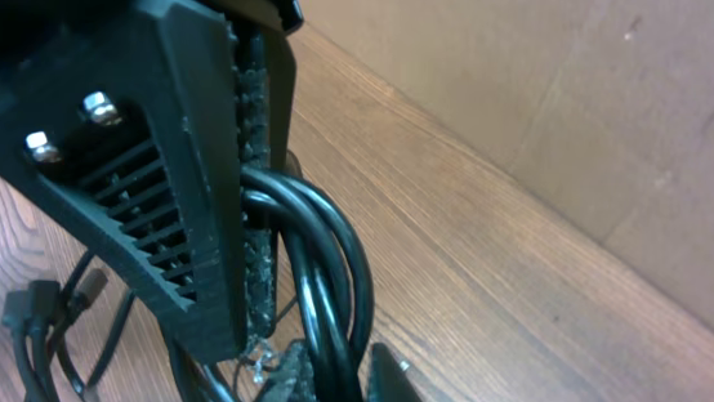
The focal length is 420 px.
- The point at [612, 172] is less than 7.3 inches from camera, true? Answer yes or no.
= no
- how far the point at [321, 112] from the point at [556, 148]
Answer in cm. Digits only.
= 34
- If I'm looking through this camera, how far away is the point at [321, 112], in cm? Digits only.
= 65
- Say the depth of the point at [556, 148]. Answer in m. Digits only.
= 0.51
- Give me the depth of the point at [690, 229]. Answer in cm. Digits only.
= 42
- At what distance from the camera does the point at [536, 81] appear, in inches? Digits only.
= 19
